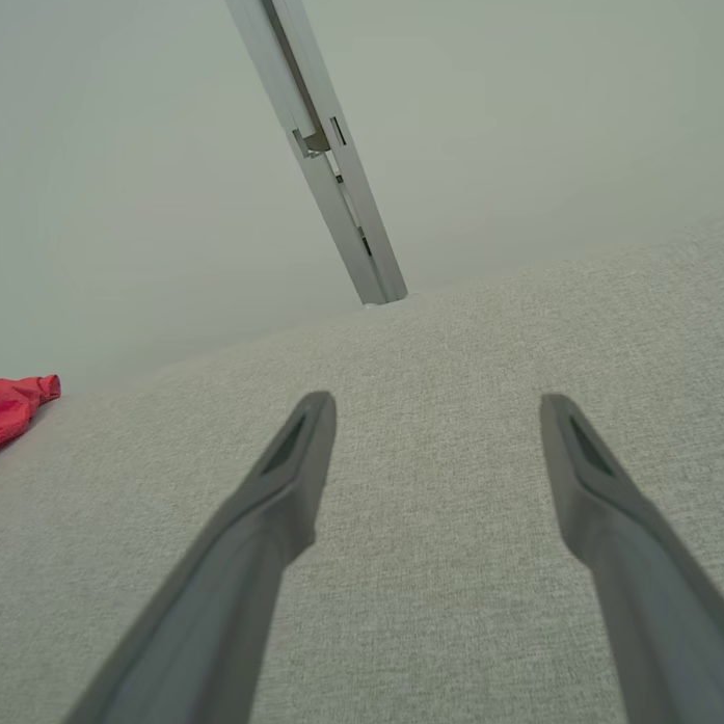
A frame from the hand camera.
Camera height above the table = 20 cm
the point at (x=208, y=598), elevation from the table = 14 cm
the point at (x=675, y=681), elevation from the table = 13 cm
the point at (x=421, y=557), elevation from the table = 0 cm
